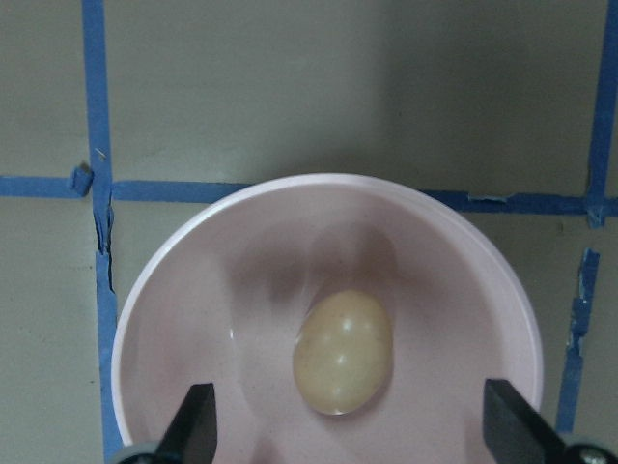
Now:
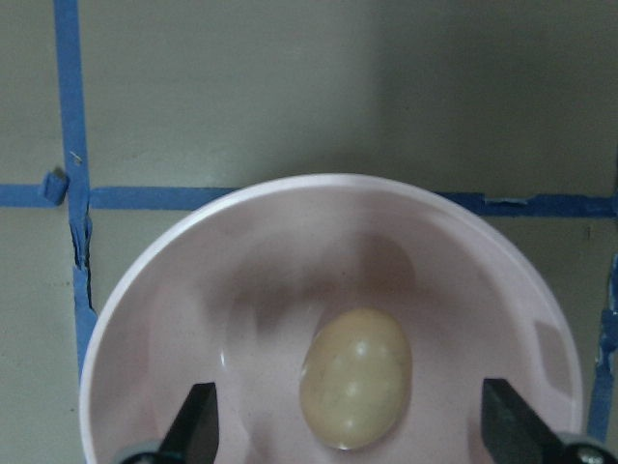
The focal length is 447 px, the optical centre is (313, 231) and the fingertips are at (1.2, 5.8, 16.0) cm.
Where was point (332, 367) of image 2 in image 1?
[322, 341]
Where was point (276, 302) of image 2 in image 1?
[278, 285]
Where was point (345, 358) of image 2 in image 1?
[333, 333]
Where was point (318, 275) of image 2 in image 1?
[315, 262]
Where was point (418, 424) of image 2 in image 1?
[401, 395]
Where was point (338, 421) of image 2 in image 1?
[326, 389]
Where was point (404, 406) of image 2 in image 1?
[387, 377]
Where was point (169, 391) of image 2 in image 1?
[184, 362]
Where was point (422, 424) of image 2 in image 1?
[405, 395]
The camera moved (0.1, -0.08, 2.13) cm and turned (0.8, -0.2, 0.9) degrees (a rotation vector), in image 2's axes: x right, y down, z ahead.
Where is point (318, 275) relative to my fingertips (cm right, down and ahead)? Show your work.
Same point in image 1: (315, 262)
Lens distortion: small
Corrected for the turn = (315, 262) rotated by (-0.8, 0.2, -0.9) degrees = (317, 268)
Disparity in y = 268 - 275 = -7 px, too small to triangulate
Estimated depth ≈ 19.1 cm
Right of the camera = (x - centre x) × depth / focal length = (318 - 313) × 19.1 / 447 = 0.2 cm
Down from the camera = (y - centre y) × depth / focal length = (275 - 231) × 19.1 / 447 = 1.9 cm
Offset = (right, down, depth) - fingertips = (0.2, 1.9, 19.1) - (1.2, 5.8, 16.0) = (-1.0, -3.9, 3.1) cm
Between the fingers? no
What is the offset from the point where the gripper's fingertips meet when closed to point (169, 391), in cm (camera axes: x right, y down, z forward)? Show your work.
Same point in image 1: (184, 362)
Lens distortion: small
Corrected for the turn = (184, 362) rotated by (-0.8, 0.2, -0.9) degrees = (187, 371)
Disparity in y = 371 - 391 = -20 px
Pixels from centre = 371 - 231 = 140 px
Depth = (focal length × move down - pixels from centre × move ahead) / disparity = (447 × (-0.08) - 140 × 2.13) / (-20) = (-35.76 - 298.2) / (-20) = -333.96 / (-20) = 16.7 cm
Right of the camera = (x - centre x) × depth / focal length = (169 - 313) × 16.7 / 447 = -5.4 cm
Down from the camera = (y - centre y) × depth / focal length = (391 - 231) × 16.7 / 447 = 6.0 cm
Offset = (right, down, depth) - fingertips = (-5.4, 6.0, 16.7) - (1.2, 5.8, 16.0) = (-6.6, 0.2, 0.7) cm
Between the fingers? no
